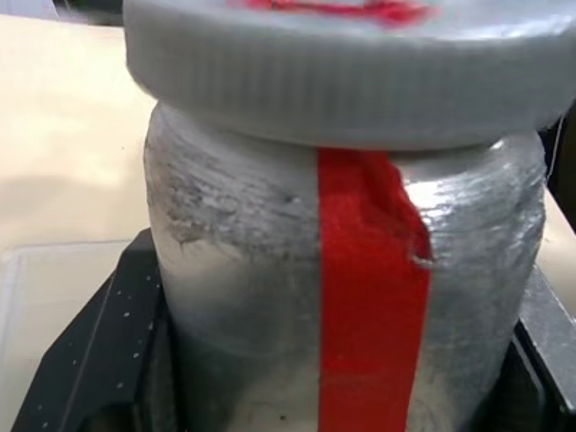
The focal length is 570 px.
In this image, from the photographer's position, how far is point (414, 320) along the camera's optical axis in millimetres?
57

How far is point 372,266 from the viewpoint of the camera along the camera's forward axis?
0.055 meters

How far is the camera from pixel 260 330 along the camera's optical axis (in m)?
0.059

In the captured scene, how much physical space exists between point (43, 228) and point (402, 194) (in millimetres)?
291

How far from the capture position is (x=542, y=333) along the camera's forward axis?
0.217 ft

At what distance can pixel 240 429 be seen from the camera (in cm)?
6.7

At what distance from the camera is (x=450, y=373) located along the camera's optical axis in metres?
0.061

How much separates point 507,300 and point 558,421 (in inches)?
0.52

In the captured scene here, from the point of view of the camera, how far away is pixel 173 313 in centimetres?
6.7

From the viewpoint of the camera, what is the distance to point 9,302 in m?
0.252

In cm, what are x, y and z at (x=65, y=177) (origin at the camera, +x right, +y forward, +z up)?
(-14.4, 36.0, 2.5)

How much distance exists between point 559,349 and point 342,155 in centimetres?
3.5

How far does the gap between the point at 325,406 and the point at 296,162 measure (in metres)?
0.027

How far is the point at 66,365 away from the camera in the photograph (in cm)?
6.2

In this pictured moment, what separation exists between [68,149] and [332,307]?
0.374m

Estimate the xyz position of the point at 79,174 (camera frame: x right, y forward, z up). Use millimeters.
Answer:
(-136, 364, 27)

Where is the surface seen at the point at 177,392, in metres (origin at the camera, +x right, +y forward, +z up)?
(-0.014, 0.072, -0.023)
